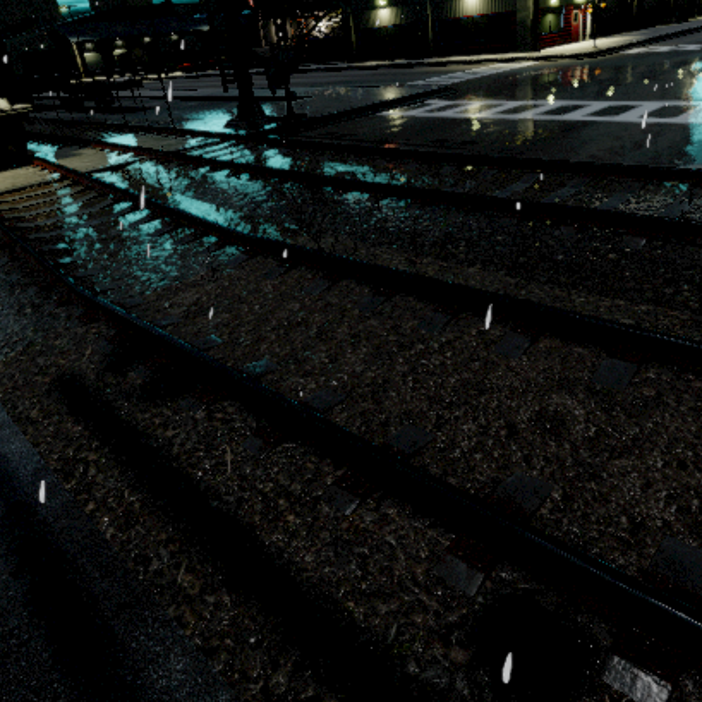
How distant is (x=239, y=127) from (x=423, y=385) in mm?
14194

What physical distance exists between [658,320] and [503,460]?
7.39 feet

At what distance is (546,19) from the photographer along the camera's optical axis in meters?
32.8

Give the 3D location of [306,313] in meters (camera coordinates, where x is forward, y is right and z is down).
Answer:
(5.52, -0.44, -0.40)

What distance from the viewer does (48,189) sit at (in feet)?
39.3

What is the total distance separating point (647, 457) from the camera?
3.22 m

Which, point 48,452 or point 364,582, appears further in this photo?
point 48,452

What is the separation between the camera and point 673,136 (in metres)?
10.5

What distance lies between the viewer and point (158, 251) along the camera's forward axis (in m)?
7.82

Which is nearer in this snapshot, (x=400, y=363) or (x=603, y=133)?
(x=400, y=363)

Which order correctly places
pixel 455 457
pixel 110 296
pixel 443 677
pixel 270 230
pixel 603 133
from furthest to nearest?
1. pixel 603 133
2. pixel 270 230
3. pixel 110 296
4. pixel 455 457
5. pixel 443 677

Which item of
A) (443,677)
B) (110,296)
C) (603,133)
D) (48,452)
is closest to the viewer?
(443,677)

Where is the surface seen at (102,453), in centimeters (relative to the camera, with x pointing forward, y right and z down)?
(417, -179, 72)

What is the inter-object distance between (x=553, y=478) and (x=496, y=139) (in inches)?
425

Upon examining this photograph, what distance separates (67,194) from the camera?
11.4 m

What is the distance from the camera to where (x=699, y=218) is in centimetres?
619

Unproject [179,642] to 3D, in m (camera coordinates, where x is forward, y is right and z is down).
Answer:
(2.92, -0.84, 1.41)

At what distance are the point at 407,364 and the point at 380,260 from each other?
2442 mm

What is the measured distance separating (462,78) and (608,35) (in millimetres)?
22837

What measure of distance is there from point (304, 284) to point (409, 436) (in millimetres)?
2948

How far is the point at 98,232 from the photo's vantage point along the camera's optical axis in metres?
8.94

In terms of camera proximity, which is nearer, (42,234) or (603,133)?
(42,234)

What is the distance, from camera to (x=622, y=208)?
22.3 feet
